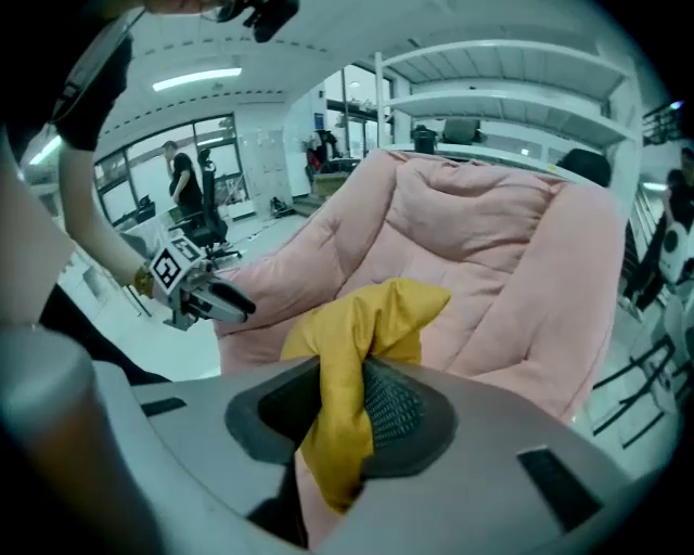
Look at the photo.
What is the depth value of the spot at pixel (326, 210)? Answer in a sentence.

The camera sees the spot at pixel (326, 210) at a depth of 456 mm.

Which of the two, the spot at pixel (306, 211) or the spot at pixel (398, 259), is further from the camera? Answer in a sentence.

Ranking the spot at pixel (306, 211) and the spot at pixel (398, 259) by depth, the farther comes out as the spot at pixel (306, 211).

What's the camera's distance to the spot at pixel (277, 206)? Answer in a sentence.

Along the camera's viewing axis, the spot at pixel (277, 206) is 3479 mm out.

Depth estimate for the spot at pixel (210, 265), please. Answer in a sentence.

Relative to the camera, the spot at pixel (210, 265) sits at a depth of 256 mm.

